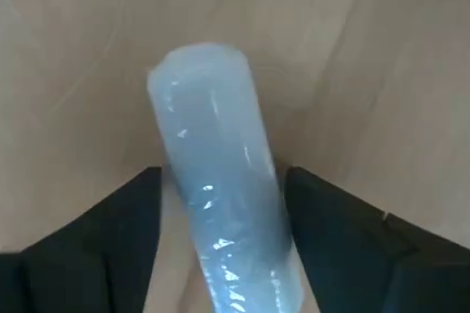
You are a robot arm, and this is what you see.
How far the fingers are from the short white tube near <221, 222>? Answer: Close to 13 mm.
